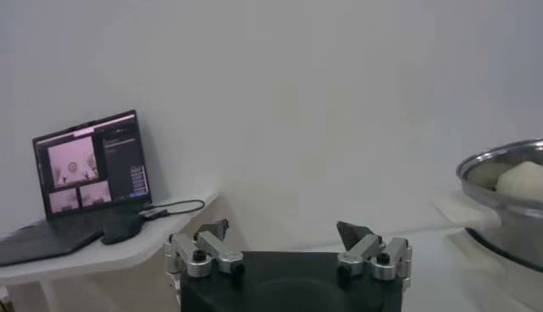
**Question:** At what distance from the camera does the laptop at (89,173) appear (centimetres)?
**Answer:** 77.0

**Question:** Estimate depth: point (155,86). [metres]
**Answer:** 0.743

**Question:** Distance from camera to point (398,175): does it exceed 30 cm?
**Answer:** yep

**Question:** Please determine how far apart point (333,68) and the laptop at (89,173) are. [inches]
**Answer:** 27.9

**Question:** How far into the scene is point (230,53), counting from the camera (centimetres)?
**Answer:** 69.4

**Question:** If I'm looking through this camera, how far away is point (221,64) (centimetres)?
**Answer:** 70.1

